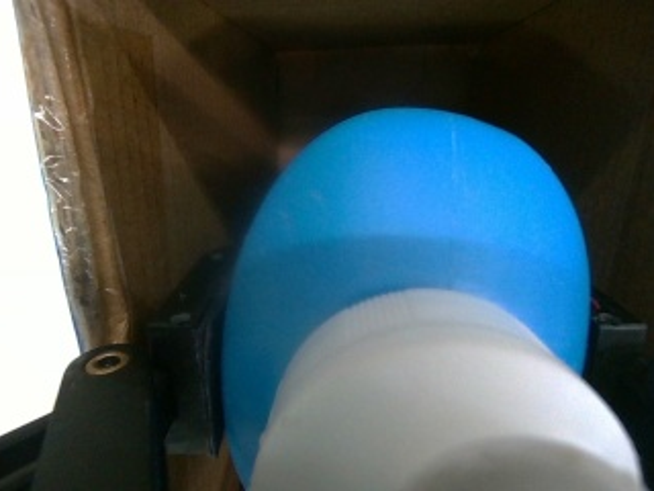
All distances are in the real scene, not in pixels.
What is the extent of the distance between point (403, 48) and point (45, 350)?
0.28 m

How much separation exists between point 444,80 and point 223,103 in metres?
0.13

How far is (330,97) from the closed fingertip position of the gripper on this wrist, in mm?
129

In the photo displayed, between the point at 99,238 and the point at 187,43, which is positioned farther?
the point at 187,43

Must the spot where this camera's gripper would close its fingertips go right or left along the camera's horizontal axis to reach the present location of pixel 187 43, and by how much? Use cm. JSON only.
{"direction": "left", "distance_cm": 4.0}

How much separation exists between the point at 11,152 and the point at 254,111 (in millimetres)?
173

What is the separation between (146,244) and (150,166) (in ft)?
0.05

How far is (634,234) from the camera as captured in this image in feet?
0.28

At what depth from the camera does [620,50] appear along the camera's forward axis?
0.305ft

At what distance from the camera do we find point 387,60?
0.683 ft

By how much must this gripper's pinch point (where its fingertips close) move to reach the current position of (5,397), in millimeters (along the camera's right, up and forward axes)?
(-224, -93, 180)

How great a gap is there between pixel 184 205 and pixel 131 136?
0.02 meters

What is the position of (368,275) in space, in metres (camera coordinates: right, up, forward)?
(0.006, -0.004, 0.065)

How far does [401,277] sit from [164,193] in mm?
50

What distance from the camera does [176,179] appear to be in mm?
92

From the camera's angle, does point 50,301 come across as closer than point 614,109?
No

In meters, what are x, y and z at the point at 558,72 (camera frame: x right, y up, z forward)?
(0.055, 0.041, 0.104)

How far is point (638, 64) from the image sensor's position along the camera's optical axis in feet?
0.28

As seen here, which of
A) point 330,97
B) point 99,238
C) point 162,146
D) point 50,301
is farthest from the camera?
point 50,301

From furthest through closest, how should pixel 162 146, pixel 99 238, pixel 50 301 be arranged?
pixel 50 301
pixel 162 146
pixel 99 238

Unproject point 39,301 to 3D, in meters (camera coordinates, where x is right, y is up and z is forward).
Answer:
(-0.176, -0.034, 0.271)

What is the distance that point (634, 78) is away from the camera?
0.09 metres

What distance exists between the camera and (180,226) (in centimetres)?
8.2

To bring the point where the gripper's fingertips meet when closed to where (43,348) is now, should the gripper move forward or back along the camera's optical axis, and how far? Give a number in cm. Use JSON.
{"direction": "forward", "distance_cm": 16.7}

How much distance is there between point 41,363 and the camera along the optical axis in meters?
0.28

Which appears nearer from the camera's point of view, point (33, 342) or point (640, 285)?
point (640, 285)

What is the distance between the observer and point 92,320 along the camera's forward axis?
0.218ft
